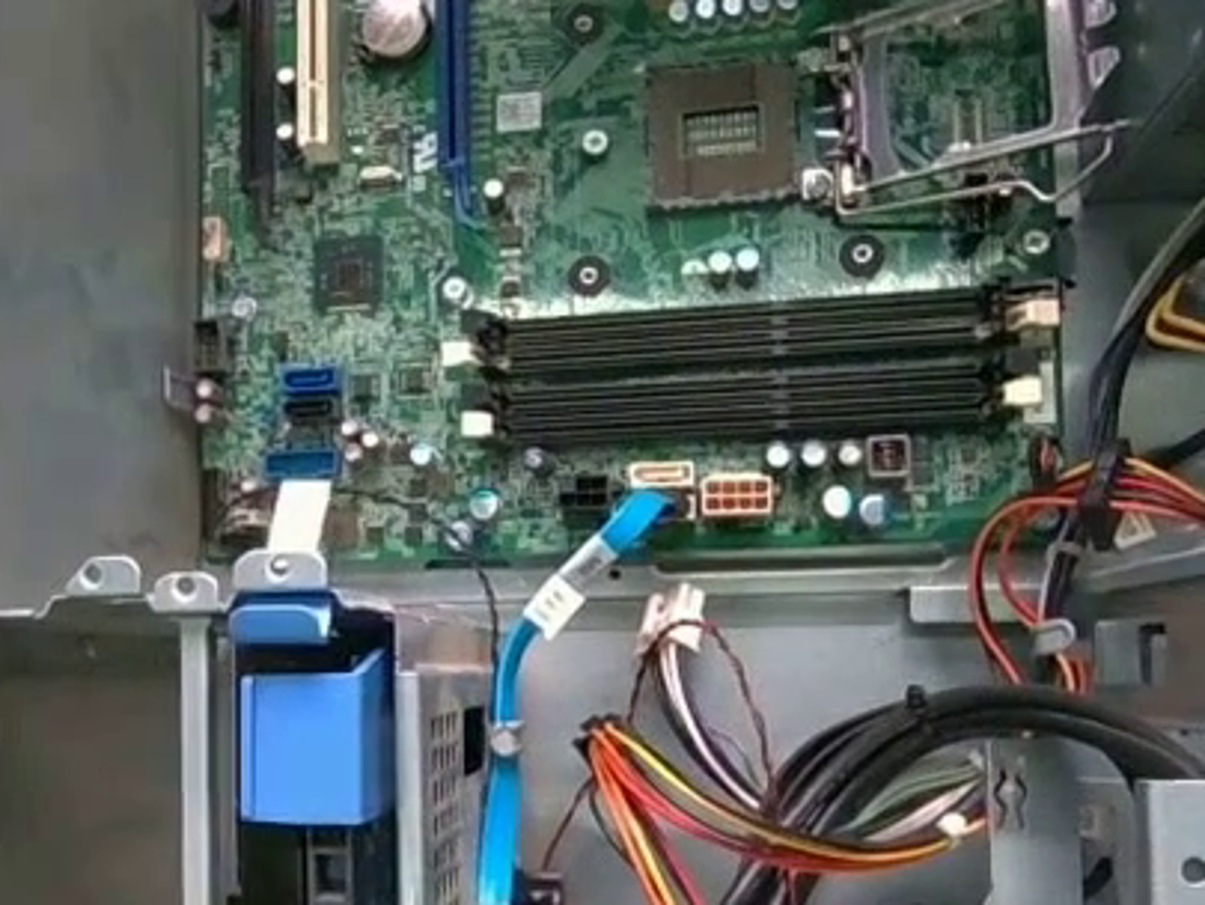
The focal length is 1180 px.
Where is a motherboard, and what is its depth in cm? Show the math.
Pixel: (605, 192)
Opposite edges: (203, 226), (1057, 226)
Span in the image = 1057 − 203 = 854 px
Real span ≈ 24.3 cm
Depth = focal length × real span ÷ span in the image = 1180 × 24.3 ÷ 854 = 33.6 cm
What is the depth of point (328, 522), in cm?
35.1
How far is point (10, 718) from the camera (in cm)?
26.4
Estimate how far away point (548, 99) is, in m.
0.344
